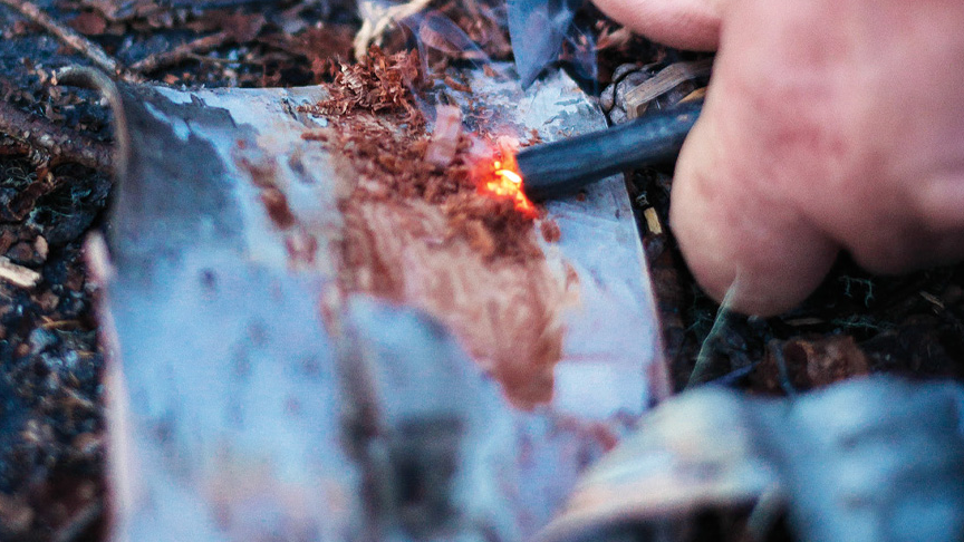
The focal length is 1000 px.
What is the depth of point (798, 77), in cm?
13.1
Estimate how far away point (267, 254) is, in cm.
13.8
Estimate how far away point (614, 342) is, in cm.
14.3
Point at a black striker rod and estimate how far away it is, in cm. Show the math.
Pixel: (606, 152)
Edge pixels: (522, 185), (699, 116)
Apparent size = sqrt((699 - 522)^2 + (185 - 116)^2) = 190 px
Real size ≈ 3.0 cm
Depth = focal length * real size / apparent size = 1000 * 3.0 / 190 = 15.8 cm
